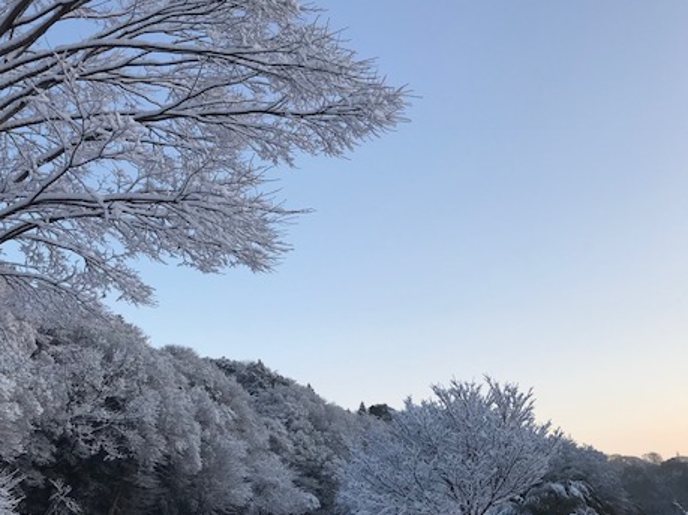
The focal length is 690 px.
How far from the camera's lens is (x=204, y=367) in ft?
227

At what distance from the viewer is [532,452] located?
20973 millimetres

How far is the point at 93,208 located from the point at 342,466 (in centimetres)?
2728

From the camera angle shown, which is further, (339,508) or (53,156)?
(339,508)

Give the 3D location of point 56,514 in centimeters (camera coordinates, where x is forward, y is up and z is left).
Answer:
(4349, -1609, 1803)

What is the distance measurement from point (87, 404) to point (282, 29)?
4309 centimetres

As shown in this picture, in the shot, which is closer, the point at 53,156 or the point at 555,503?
the point at 53,156

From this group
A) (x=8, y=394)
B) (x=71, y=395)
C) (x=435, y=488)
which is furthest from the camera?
(x=71, y=395)

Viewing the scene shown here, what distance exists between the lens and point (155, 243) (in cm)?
768

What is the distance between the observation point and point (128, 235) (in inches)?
299

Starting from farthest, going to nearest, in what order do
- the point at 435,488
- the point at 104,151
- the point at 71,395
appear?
the point at 71,395 → the point at 435,488 → the point at 104,151

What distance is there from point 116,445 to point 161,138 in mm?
43216

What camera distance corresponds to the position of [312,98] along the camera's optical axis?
23.6 feet

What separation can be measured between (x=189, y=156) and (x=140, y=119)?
0.69 meters

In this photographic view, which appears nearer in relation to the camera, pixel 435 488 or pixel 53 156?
pixel 53 156

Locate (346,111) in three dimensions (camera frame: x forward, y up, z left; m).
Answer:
(7.16, 1.53, -0.03)

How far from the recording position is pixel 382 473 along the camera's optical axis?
22.6m

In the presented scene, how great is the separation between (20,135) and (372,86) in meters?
4.76

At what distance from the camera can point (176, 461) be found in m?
54.0

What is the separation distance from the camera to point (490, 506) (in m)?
21.2

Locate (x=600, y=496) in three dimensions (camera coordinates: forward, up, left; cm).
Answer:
(3782, -1310, -1406)

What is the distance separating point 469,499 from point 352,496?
722cm

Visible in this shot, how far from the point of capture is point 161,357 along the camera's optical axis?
55.2m
